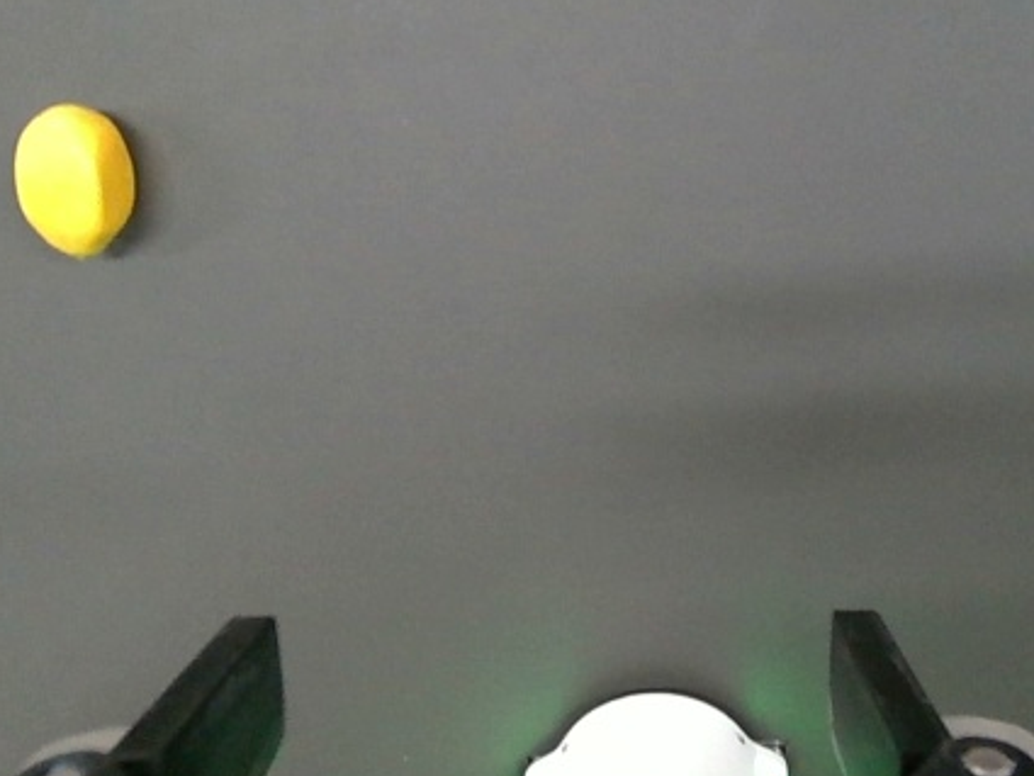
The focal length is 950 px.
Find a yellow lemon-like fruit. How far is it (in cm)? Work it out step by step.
Position in the image: (71, 154)
Edges: (75, 105), (75, 256)
Span in the image = 256 − 105 = 151 px
True span ≈ 8.6 cm
Distance from the camera = focal length × true span / span in the image = 950 × 8.6 / 151 = 54.1 cm
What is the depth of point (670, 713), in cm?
66.9
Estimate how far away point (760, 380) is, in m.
0.583
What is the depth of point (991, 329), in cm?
56.7
